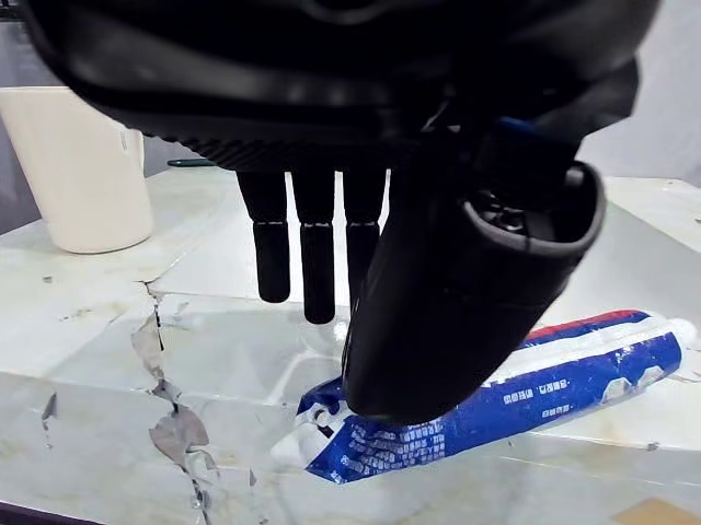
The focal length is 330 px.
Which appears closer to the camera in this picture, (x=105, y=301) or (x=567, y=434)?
(x=567, y=434)

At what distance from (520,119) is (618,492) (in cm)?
16.5

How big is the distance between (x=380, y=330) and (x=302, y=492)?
0.14m

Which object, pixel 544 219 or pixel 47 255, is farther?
pixel 47 255

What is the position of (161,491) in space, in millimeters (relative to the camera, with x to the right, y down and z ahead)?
(-109, 116, 179)

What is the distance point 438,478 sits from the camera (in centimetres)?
14.6

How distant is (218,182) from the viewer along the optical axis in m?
0.47

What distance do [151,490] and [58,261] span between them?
175mm

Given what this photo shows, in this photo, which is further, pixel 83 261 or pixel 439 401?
pixel 83 261

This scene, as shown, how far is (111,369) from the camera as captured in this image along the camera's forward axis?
0.15 m

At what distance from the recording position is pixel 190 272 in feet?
0.78

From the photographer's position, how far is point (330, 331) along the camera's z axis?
0.18 metres

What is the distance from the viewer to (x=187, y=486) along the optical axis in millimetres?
173

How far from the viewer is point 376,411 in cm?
7.5

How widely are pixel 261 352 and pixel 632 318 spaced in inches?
6.61

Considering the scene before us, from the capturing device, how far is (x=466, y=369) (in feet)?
0.20

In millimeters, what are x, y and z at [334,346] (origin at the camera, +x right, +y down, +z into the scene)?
(-16, 36, 170)

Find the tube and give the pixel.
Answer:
(525, 398)
